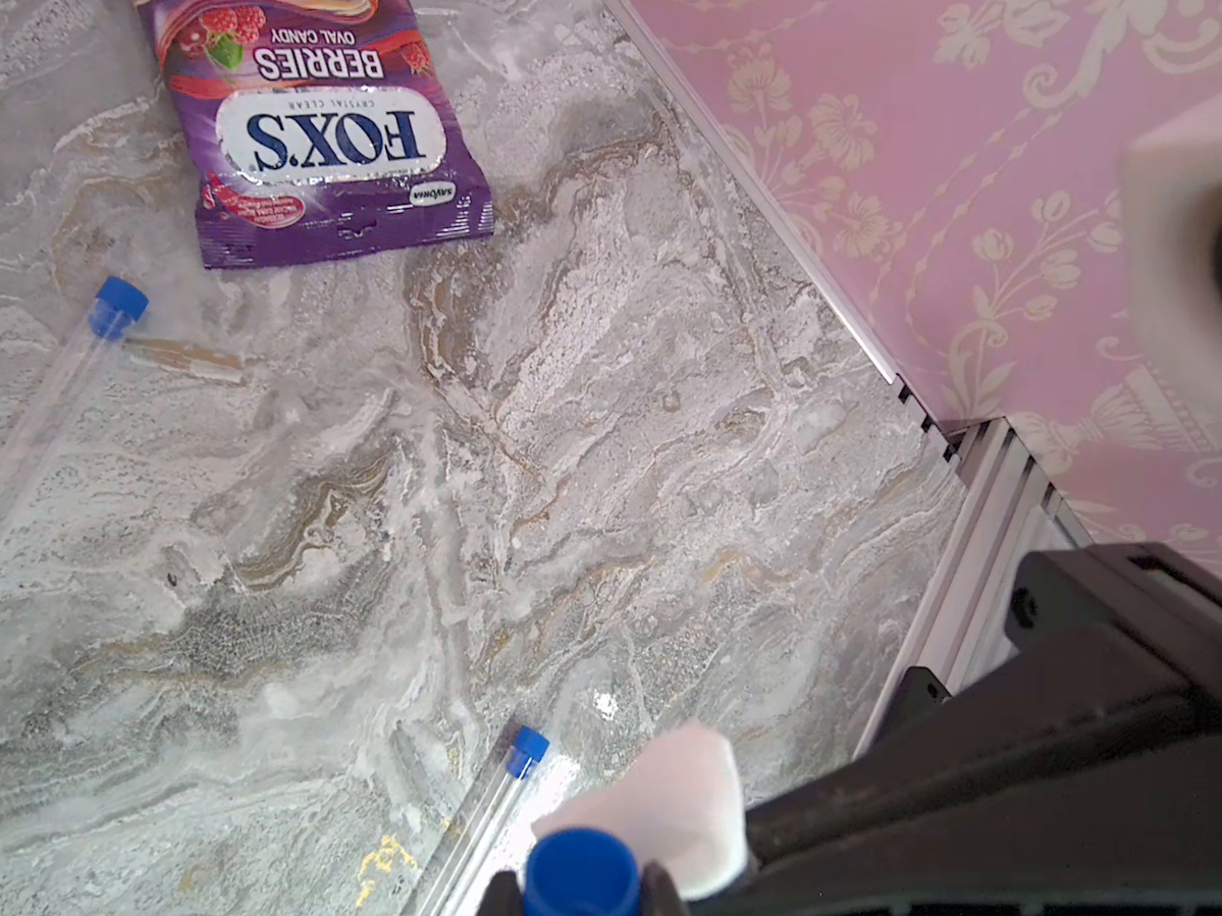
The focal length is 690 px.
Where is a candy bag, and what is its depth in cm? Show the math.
Position in the image: (320, 132)
Edge pixels: (176, 108), (420, 35)
Size in the image = sqrt((420 - 176)^2 + (108 - 35)^2) = 255 px
Actual size ≈ 11.5 cm
Depth = focal length * actual size / size in the image = 690 * 11.5 / 255 = 31.1 cm
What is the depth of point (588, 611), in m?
0.355
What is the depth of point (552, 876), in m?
0.088
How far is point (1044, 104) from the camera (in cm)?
39.5
